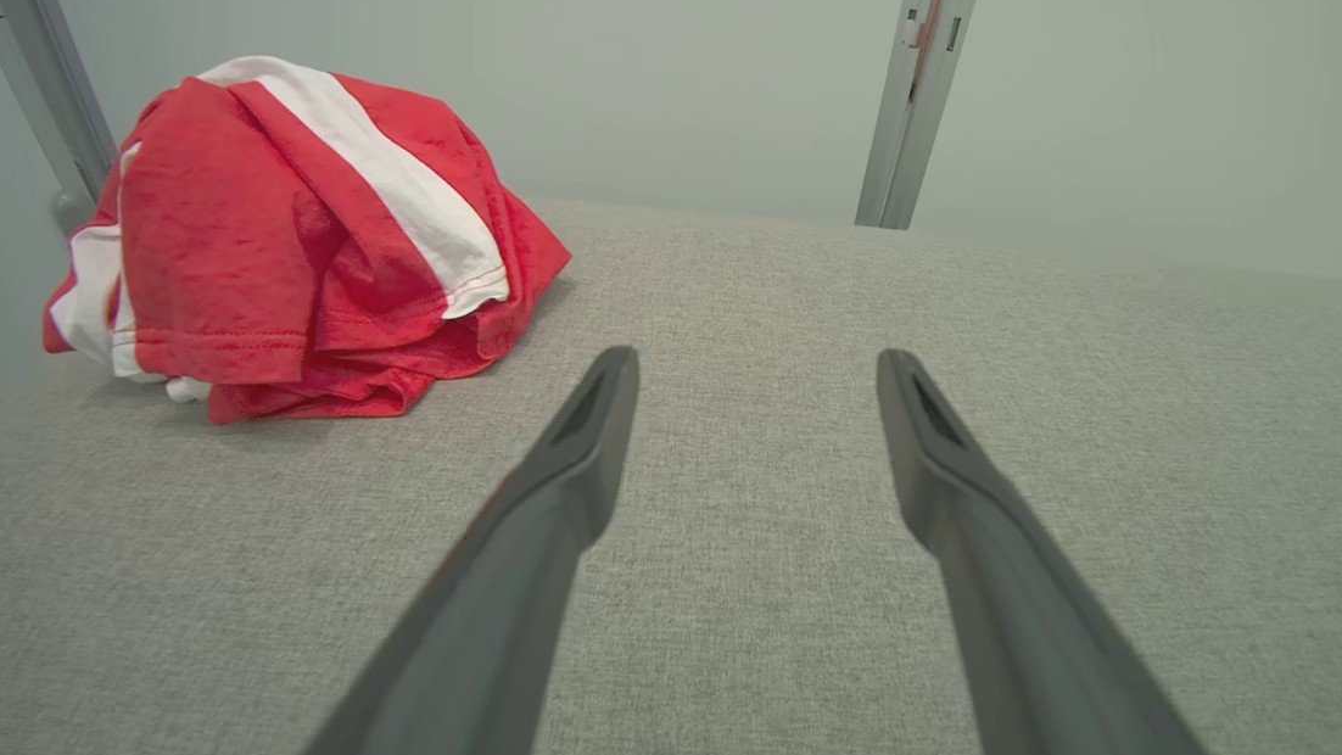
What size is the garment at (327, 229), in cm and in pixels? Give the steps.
Physical span ≈ 16.3 cm
Endpoints: (246, 417), (390, 87)
Span in the image = √((390 − 246)² + (417 − 87)²) = 360 px
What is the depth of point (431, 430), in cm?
24.2
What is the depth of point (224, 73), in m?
0.255
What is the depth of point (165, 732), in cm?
15.2
